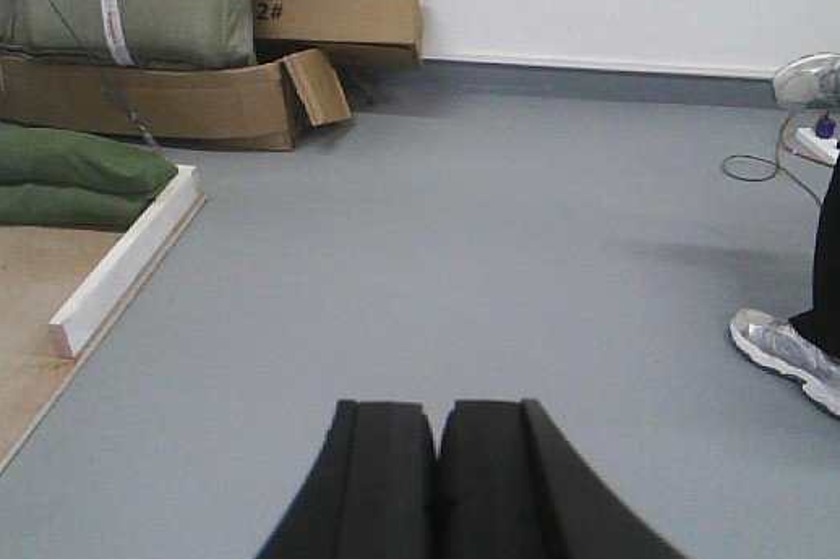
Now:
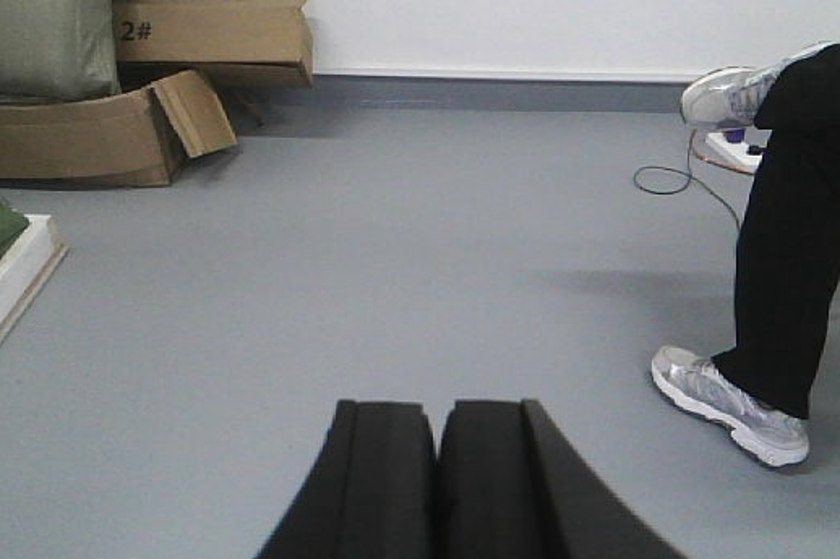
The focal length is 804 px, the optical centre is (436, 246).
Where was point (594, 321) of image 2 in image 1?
[678, 286]
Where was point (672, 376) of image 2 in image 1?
[749, 334]
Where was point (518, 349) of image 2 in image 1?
[605, 305]
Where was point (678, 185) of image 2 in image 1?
[766, 173]
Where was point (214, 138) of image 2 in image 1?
[332, 111]
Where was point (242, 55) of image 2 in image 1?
[362, 36]
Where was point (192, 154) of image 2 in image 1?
[313, 123]
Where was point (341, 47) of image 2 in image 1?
[450, 34]
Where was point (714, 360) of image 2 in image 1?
[790, 320]
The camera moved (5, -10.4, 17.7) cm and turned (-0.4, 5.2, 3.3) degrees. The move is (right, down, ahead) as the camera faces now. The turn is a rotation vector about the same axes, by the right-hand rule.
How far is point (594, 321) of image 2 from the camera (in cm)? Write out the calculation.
In image 1: (678, 286)
Lens distortion: small
With the camera's turn undone = (678, 286) rotated by (0.4, -5.2, -3.3) degrees = (602, 268)
Shift in y = 268 - 321 = -53 px
Pixels from centre = 268 - 246 = 22 px
Depth = (focal length × move down - pixels from centre × move ahead) / shift = (804 × (-10.4) - 22 × 17.7) / (-53) = (-8361.6 - 389.4) / (-53) = -8751 / (-53) = 165.1 cm
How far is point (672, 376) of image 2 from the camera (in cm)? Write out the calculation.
In image 1: (749, 334)
Lens distortion: small
With the camera's turn undone = (749, 334) rotated by (0.4, -5.2, -3.3) degrees = (672, 310)
Shift in y = 310 - 376 = -66 px
Pixels from centre = 310 - 246 = 64 px
Depth = (focal length × move down - pixels from centre × move ahead) / shift = (804 × (-10.4) - 64 × 17.7) / (-66) = (-8361.6 - 1132.8) / (-66) = -9494.4 / (-66) = 143.9 cm
